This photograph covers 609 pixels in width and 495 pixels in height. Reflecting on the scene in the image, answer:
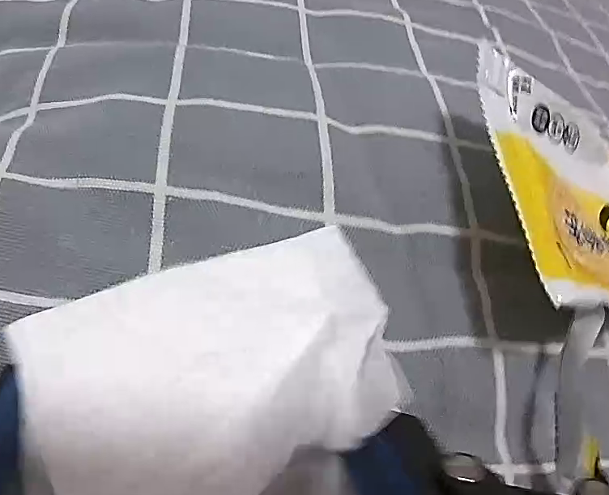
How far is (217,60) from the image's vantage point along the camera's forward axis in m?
0.171

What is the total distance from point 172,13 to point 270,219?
108 millimetres

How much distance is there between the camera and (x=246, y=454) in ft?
0.312

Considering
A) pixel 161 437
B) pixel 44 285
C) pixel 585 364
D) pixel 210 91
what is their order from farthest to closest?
pixel 210 91 → pixel 585 364 → pixel 44 285 → pixel 161 437

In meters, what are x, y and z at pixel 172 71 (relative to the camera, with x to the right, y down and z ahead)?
(-0.044, -0.062, 0.164)

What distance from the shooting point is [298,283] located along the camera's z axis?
121 millimetres

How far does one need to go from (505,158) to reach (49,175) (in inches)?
5.47

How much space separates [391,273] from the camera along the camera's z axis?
0.141 m

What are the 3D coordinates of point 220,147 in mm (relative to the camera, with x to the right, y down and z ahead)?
(-25, -31, 148)

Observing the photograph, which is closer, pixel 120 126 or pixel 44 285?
pixel 44 285

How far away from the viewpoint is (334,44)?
19.2 centimetres

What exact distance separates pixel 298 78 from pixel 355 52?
0.034 metres

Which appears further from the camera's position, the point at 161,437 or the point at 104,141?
the point at 104,141

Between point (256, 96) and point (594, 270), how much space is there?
0.125 metres

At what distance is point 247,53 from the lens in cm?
17.7

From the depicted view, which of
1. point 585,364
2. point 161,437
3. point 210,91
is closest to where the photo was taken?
point 161,437

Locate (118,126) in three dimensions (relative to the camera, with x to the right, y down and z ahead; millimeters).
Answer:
(-57, -38, 145)

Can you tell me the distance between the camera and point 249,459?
0.095m

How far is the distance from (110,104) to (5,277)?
0.069 meters

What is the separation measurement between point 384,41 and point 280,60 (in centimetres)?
5.2

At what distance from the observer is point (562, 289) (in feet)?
0.406

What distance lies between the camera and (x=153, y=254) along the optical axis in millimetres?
125

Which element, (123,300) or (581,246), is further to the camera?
(581,246)
